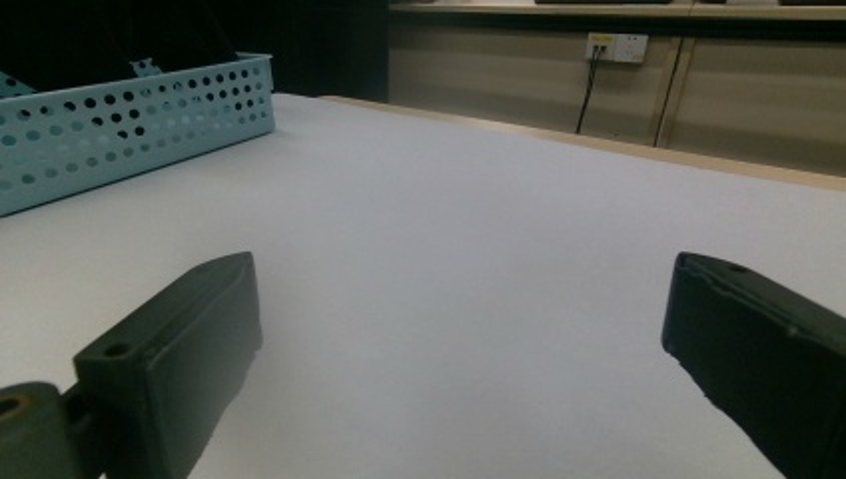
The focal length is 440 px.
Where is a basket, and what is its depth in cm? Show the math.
Location: (88, 134)
Edges: (124, 80), (141, 173)
Apparent size = sqrt((141 - 124)^2 + (173 - 80)^2) = 95 px
True size: about 8.1 cm
Depth = focal length * true size / apparent size = 440 * 8.1 / 95 = 37.5 cm
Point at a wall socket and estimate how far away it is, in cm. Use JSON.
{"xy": [623, 44], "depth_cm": 127.9}
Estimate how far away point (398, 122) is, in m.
0.524
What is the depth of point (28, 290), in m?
0.258
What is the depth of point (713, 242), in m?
0.281
